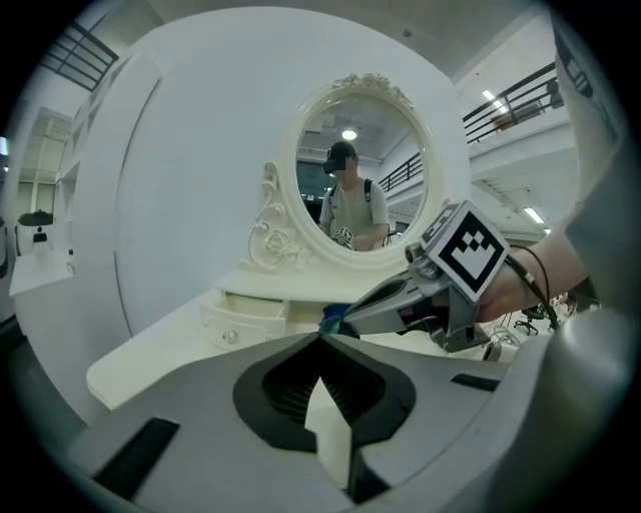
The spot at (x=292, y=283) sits 0.391 metres from the camera.
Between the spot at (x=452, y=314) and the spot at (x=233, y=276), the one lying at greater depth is the spot at (x=233, y=276).
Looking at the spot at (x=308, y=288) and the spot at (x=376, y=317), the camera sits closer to the spot at (x=376, y=317).
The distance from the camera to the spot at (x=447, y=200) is 0.415 metres.
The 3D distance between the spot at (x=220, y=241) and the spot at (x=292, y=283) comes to 0.265 metres.
